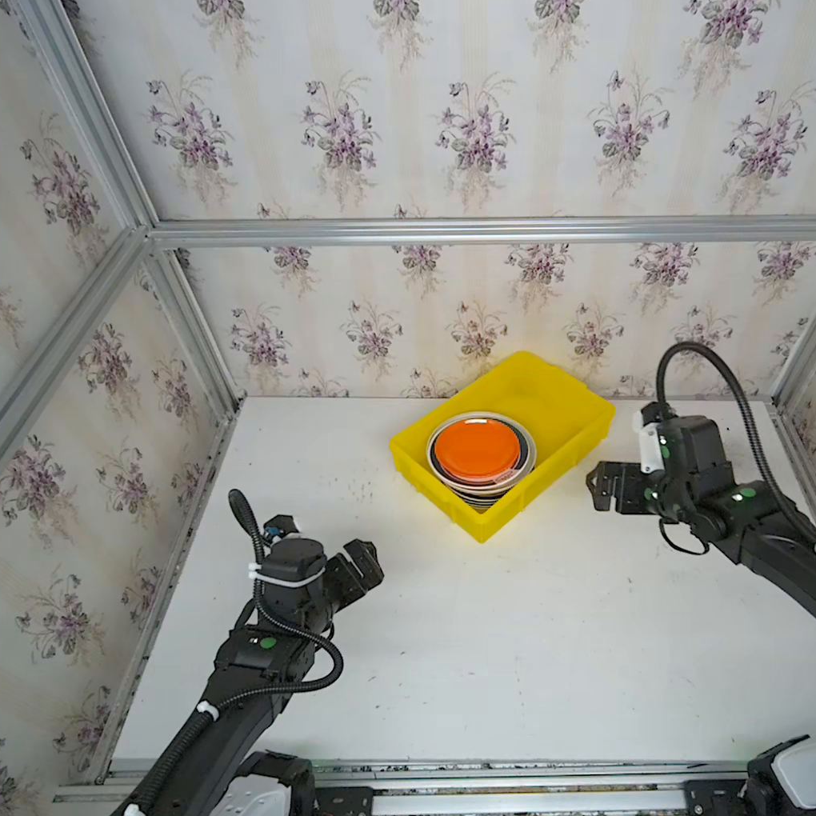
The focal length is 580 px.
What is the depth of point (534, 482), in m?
0.999
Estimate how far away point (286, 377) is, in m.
1.239
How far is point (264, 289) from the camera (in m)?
1.113
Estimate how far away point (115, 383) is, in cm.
91.1
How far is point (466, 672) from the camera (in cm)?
86.7
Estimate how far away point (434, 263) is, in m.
1.085
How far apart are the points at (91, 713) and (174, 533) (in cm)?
32.8
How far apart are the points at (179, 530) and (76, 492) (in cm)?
26.8
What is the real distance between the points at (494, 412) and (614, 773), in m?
0.646
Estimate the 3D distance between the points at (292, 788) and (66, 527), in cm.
48.2
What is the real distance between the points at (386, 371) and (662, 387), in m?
0.686
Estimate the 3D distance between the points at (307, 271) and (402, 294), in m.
0.178
